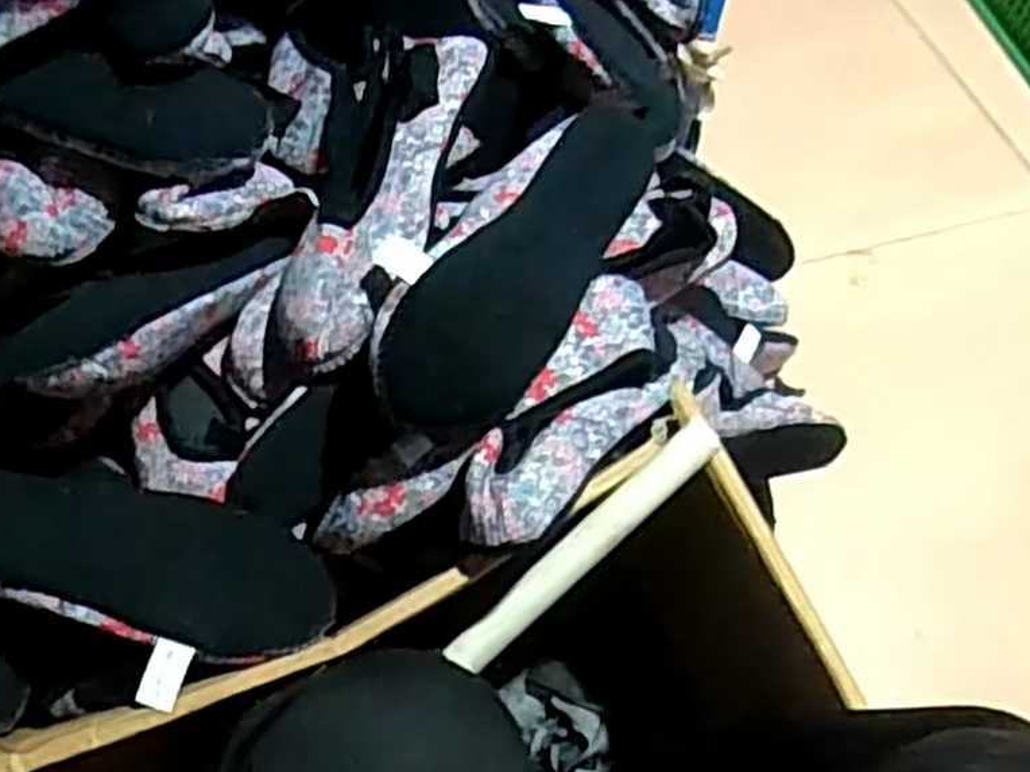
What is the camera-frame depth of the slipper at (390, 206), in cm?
67.6
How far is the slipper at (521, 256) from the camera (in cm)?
65.1
